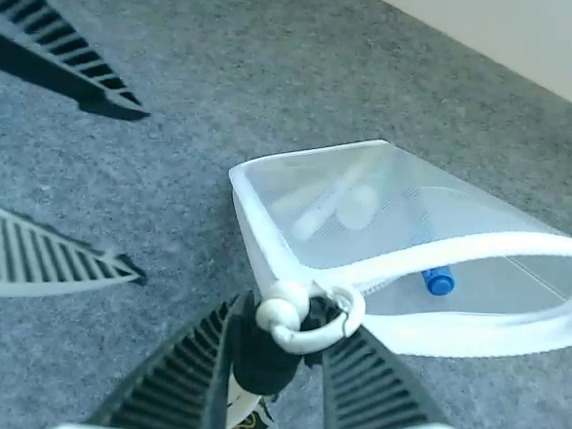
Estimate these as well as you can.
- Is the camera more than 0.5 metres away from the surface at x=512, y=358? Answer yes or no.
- No.
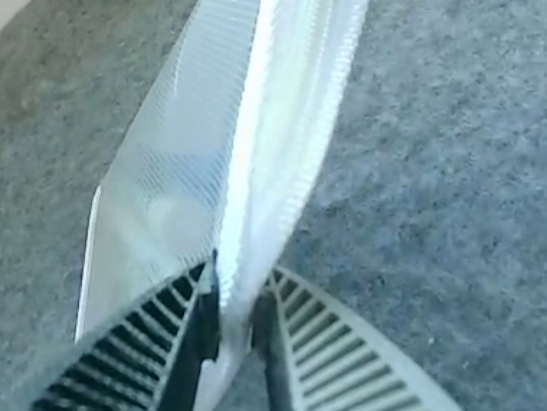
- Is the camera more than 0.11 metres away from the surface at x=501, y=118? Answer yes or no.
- Yes.
